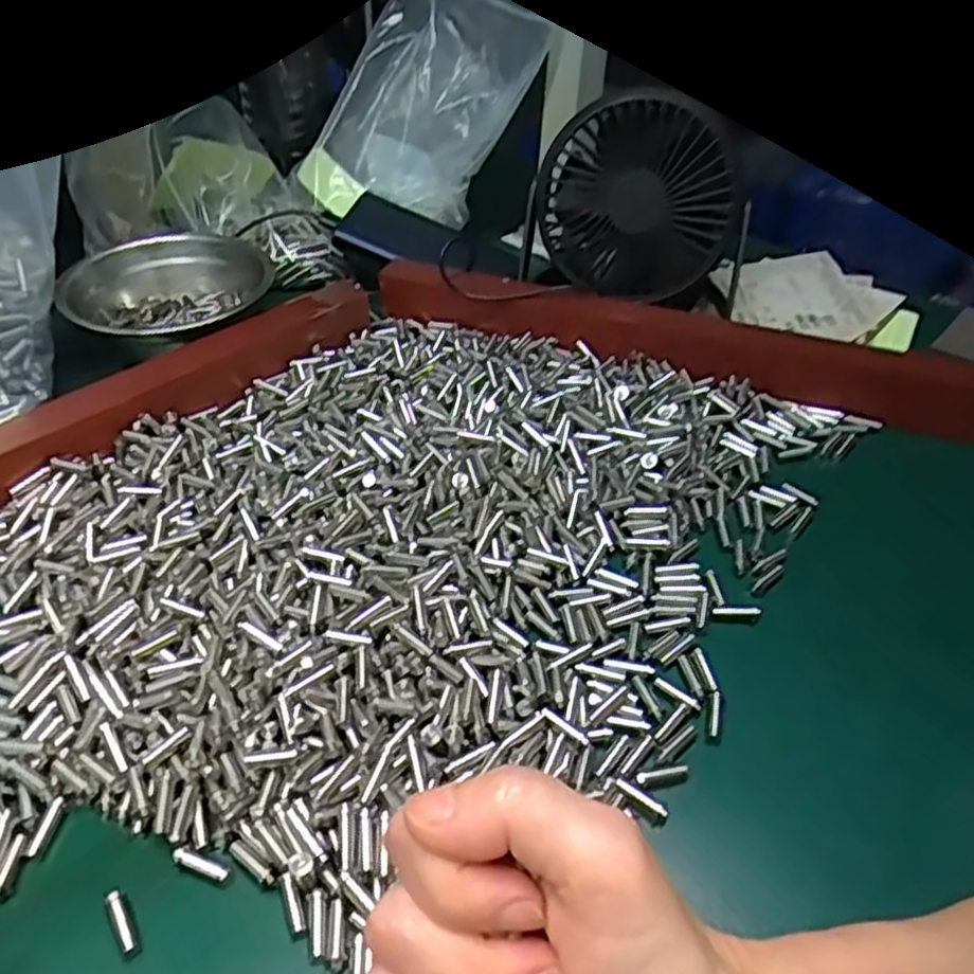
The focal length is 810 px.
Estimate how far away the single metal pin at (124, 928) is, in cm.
26.0
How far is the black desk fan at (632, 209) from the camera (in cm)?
51.0
